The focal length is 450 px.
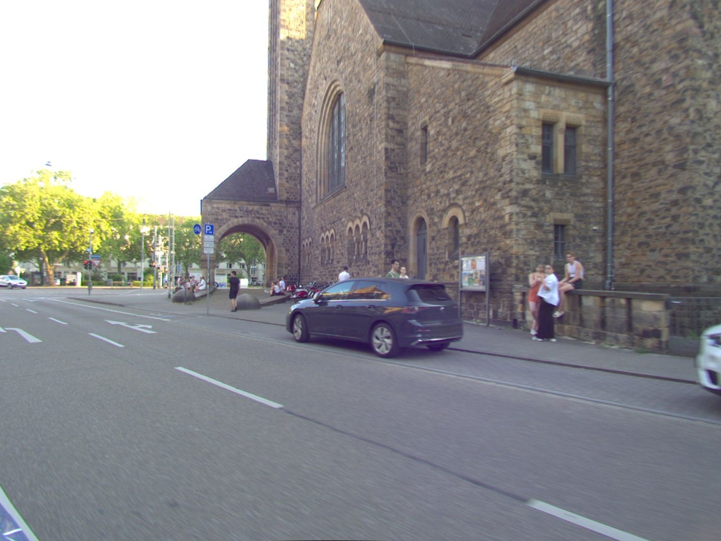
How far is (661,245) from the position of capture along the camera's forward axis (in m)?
12.0

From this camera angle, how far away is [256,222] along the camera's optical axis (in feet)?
106

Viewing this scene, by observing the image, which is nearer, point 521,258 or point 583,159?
point 521,258

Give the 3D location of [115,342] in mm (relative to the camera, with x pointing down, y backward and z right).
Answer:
(1611, -9971, -5614)

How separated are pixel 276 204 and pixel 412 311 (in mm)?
26358

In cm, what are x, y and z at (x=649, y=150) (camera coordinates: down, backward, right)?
(-307, -1233, 757)

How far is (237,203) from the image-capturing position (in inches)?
1254

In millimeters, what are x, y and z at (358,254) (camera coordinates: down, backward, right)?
(-770, -21818, -146)

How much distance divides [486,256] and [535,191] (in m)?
2.13

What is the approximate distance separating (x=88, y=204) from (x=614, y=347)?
82628mm

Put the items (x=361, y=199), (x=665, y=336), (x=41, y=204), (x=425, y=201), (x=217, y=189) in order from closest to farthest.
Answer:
1. (x=665, y=336)
2. (x=425, y=201)
3. (x=361, y=199)
4. (x=217, y=189)
5. (x=41, y=204)

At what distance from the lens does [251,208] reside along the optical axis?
106 ft

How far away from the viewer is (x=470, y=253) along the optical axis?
47.1 ft

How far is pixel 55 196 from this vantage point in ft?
237

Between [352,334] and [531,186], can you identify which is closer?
[352,334]

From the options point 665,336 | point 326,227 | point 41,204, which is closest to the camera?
point 665,336

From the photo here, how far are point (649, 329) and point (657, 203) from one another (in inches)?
196

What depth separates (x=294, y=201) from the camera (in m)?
33.3

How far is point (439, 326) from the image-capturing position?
317 inches

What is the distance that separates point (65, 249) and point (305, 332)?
78230mm

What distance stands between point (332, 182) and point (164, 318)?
14.4m

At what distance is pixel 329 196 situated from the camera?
87.5 feet

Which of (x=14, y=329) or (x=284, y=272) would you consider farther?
(x=284, y=272)
